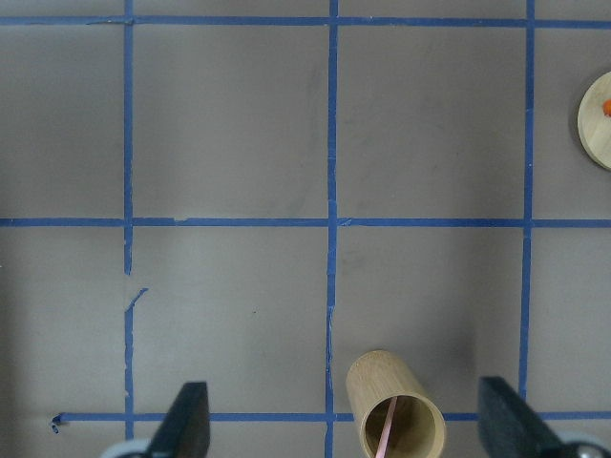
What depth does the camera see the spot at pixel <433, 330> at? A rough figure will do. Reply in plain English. The estimated depth of the spot at pixel <433, 330> from the camera is 54 cm.
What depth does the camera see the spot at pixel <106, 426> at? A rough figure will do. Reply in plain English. The estimated depth of the spot at pixel <106, 426> from the camera is 54 cm.
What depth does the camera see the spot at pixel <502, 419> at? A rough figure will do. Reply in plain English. The estimated depth of the spot at pixel <502, 419> from the camera is 13 cm.
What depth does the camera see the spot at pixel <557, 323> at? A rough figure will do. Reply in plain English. The estimated depth of the spot at pixel <557, 323> from the camera is 54 cm.
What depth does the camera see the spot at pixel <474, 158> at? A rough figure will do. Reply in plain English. The estimated depth of the spot at pixel <474, 158> from the camera is 53 cm.
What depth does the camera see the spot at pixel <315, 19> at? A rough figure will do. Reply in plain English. The estimated depth of the spot at pixel <315, 19> from the camera is 52 cm.
